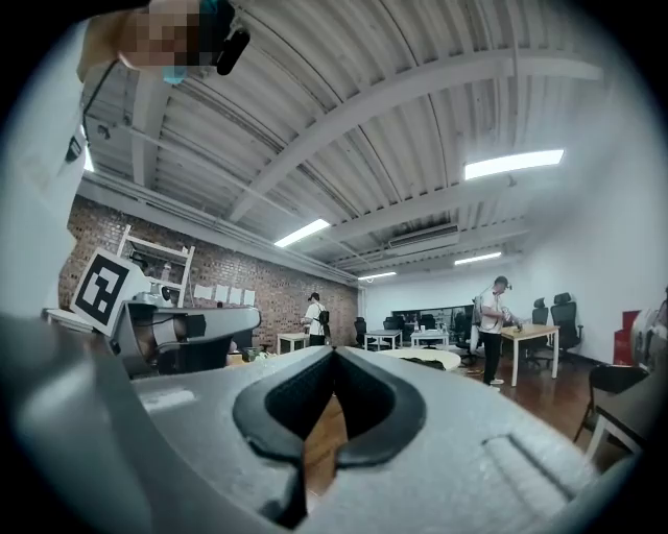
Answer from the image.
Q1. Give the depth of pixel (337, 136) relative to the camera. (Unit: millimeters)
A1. 1178 millimeters

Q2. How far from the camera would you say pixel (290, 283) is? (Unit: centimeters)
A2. 396.4 centimeters

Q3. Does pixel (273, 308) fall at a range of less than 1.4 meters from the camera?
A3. no

